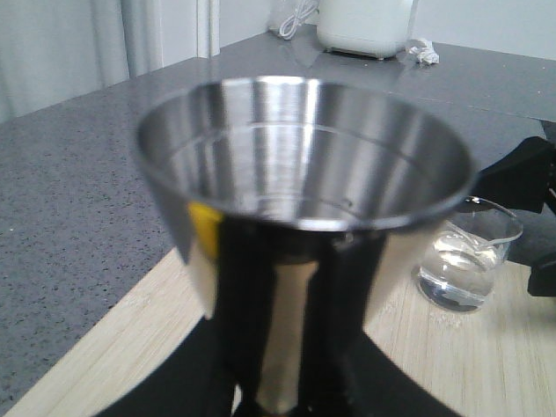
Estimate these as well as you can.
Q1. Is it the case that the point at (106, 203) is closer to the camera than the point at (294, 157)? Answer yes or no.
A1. no

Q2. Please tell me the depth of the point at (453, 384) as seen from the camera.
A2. roughly 23.5cm

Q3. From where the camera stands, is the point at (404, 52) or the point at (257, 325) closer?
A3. the point at (257, 325)

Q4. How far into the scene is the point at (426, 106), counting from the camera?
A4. roughly 70.4cm

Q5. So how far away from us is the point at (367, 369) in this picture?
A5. roughly 7.5cm

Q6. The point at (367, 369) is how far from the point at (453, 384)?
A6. roughly 19.0cm

